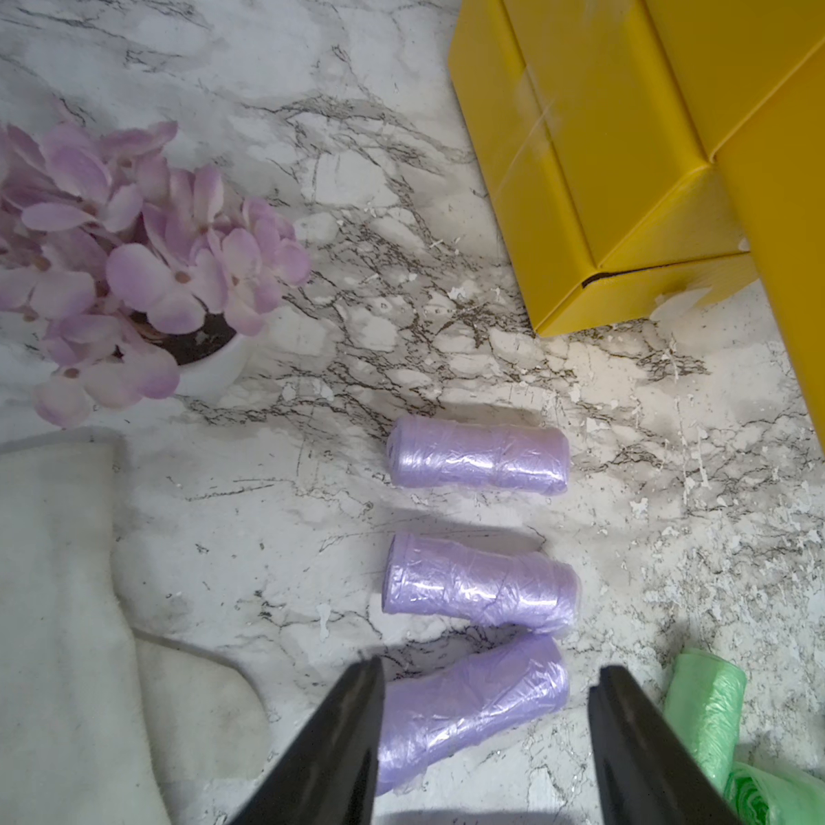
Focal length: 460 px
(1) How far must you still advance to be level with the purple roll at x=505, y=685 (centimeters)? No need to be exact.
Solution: Around 8 cm.
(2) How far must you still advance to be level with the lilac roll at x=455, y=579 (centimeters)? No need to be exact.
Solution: Around 11 cm.
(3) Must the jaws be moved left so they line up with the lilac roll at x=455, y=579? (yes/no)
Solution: Yes.
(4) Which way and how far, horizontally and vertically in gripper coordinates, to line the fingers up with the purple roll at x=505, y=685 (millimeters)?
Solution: Right: 11 mm, then down: 120 mm.
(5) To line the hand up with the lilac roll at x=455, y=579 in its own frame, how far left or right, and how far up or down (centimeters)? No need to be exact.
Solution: Left: 1 cm, then down: 8 cm.
